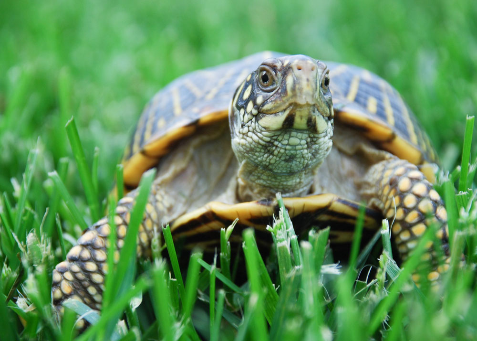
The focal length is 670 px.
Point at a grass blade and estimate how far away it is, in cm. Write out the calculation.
Location: (82, 168)
Edge pixels: (69, 120), (98, 219)
Span in pixels = √((98 − 69)² + (219 − 120)²) = 103 px
Actual span ≈ 3.0 cm
Depth = focal length × actual span ÷ span in pixels = 670 × 3.0 ÷ 103 = 19.5 cm
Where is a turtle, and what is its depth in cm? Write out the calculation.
Location: (269, 157)
Edge pixels: (55, 269), (427, 137)
Span in pixels = √((427 − 55)² + (269 − 137)²) = 395 px
Actual span ≈ 11.6 cm
Depth = focal length × actual span ÷ span in pixels = 670 × 11.6 ÷ 395 = 19.7 cm
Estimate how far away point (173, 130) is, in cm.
20.7
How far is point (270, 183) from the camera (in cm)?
19.3
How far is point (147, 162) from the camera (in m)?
0.22
